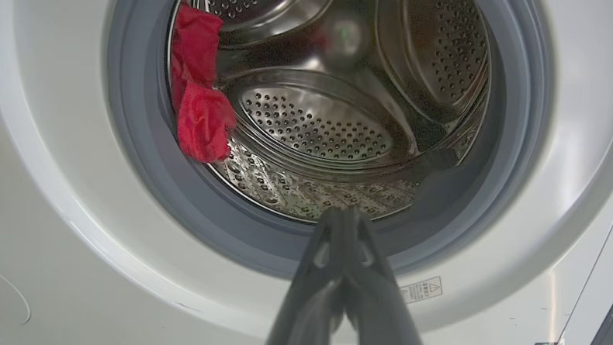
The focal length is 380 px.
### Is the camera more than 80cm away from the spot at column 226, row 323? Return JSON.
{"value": false}

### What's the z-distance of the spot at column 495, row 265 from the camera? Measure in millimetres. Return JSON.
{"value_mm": 351}

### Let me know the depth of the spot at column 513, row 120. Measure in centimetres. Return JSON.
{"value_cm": 28.0}

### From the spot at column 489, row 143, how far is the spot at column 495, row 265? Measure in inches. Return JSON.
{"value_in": 5.0}

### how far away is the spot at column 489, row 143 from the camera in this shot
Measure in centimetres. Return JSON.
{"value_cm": 30.8}

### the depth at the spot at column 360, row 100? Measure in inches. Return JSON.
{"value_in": 27.2}

